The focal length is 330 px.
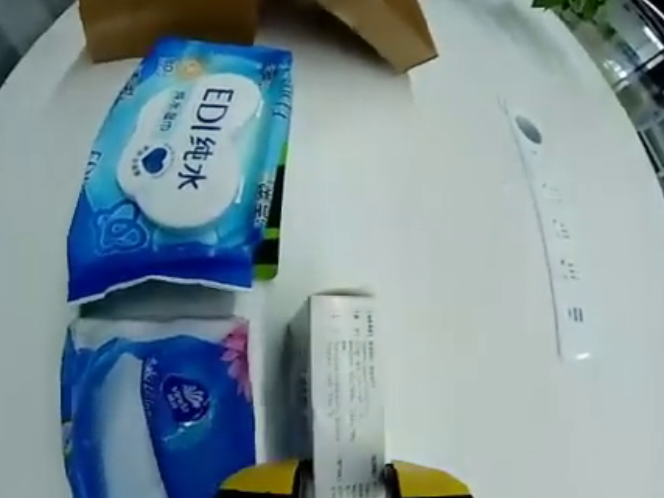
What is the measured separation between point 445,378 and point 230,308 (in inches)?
5.37

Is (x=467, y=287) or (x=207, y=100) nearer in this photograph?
(x=207, y=100)

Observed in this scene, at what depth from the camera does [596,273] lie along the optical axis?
272 millimetres

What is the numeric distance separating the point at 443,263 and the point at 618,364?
26.0 centimetres

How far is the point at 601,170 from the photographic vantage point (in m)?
0.361

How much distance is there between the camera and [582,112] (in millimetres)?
421

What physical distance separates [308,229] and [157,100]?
128 millimetres

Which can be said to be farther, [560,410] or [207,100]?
[560,410]

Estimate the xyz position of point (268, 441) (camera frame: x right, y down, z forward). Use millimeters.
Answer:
(-35, 99, 149)

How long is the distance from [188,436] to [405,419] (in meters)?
0.128

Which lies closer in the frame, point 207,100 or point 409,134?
point 207,100

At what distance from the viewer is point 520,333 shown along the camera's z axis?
214mm

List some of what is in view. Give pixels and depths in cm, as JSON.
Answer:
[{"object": "small white carton", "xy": [341, 430], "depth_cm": 10.2}, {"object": "table", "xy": [451, 187], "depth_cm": 24.3}]

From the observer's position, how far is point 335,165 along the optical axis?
0.724 feet

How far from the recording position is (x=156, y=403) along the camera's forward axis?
0.309 ft

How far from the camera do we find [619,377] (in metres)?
0.238

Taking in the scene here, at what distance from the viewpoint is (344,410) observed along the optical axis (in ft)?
0.345

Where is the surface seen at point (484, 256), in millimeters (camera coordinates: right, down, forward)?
(113, 2, 228)
